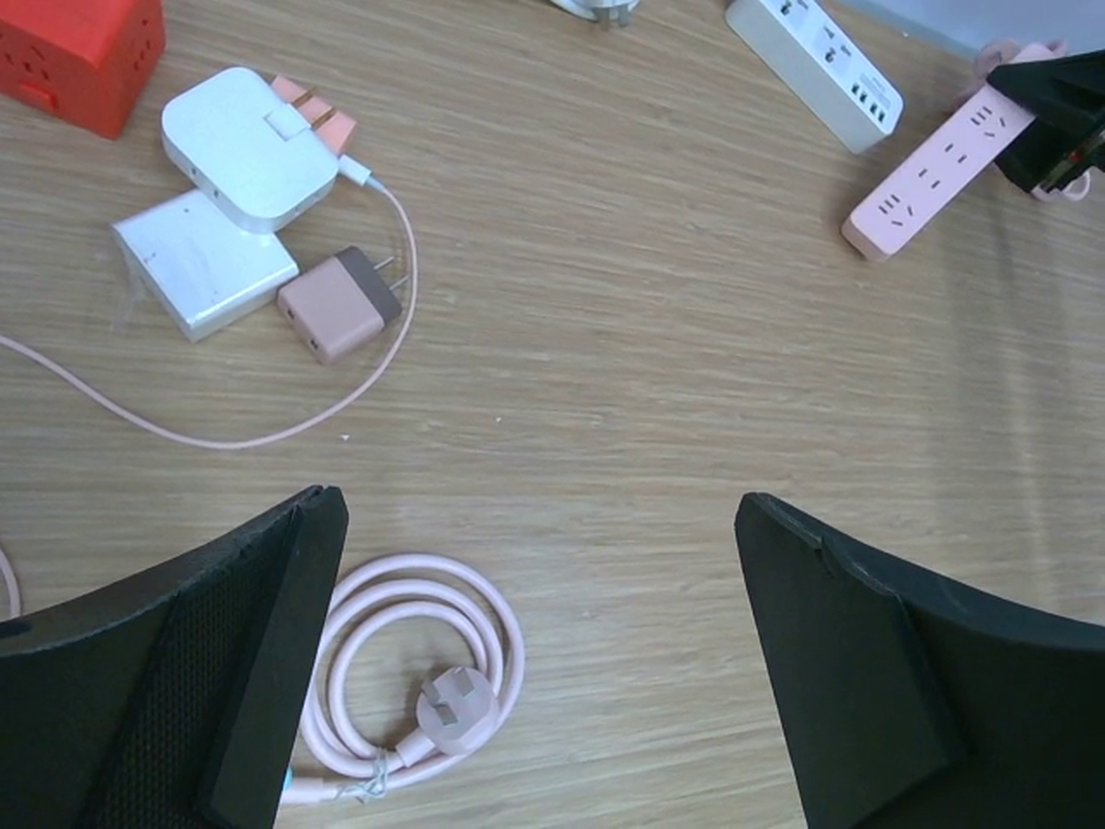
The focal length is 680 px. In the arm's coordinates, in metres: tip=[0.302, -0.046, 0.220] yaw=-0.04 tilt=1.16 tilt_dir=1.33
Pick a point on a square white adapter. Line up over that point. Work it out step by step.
Square white adapter: at (199, 259)
Going straight down, the gripper lands at: (366, 546)
Error right in the image ≈ -0.085 m
Error up in the image ≈ 0.119 m
Image right, in the arm's axes = (cos(yaw), sin(yaw)) = (cos(-0.04), sin(-0.04)) = (0.999, -0.040)
Image up, in the arm's axes = (-sin(yaw), cos(yaw)) = (0.040, 0.999)
Move = error right · image right + error up · image up = -0.085 · (0.999, -0.040) + 0.119 · (0.040, 0.999) = (-0.080, 0.122) m
Target = tip + move = (0.302, -0.046) + (-0.080, 0.122) = (0.222, 0.076) m
Distance to move = √((-0.080)² + 0.122²) = 0.146 m
Lined up before the move (within 0.02 m)? 0.146 ≥ 0.02, so no
